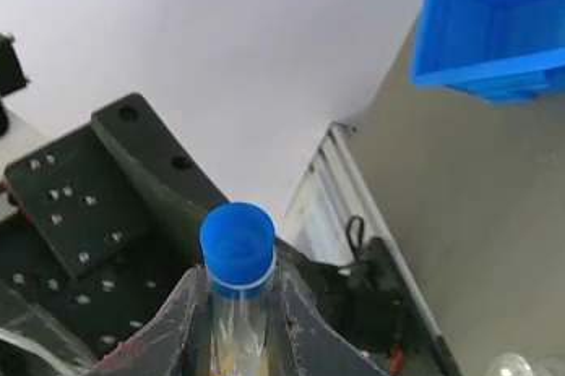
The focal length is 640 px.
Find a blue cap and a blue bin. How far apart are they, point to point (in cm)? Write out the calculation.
Blue cap: pixel (236, 235), depth ~ 11.0 cm
Blue bin: pixel (543, 8), depth ~ 51.6 cm
Difference across the image ~ 28.4 cm
Depth difference = 51.6 - 11.0 = 40.6 cm
Distance = sqrt(difference across the image**2 + depth difference**2) = sqrt(28.4**2 + 40.6**2) = 49.5 cm
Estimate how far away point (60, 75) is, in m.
0.726
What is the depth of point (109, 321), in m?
0.229
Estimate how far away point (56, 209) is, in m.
0.235
